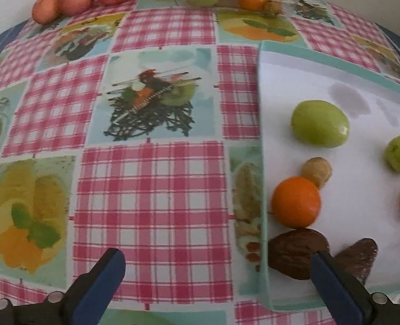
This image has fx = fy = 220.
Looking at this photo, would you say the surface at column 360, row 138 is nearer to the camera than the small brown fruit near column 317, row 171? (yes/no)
No

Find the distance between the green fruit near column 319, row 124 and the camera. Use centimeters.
15.0 centimeters

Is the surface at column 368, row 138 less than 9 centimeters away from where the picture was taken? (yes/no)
No

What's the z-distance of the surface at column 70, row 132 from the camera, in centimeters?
18.8 centimeters

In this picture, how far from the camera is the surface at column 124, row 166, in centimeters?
17.4 centimeters

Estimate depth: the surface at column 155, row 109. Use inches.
7.7 inches

